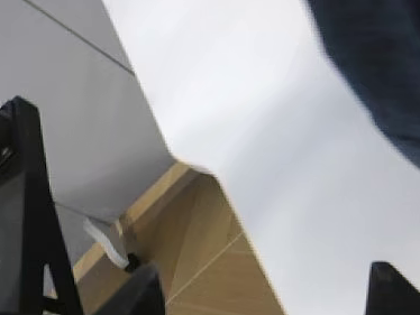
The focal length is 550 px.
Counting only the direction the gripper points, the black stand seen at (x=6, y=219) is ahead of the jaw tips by 0.337 m.
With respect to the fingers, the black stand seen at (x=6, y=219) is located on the left.
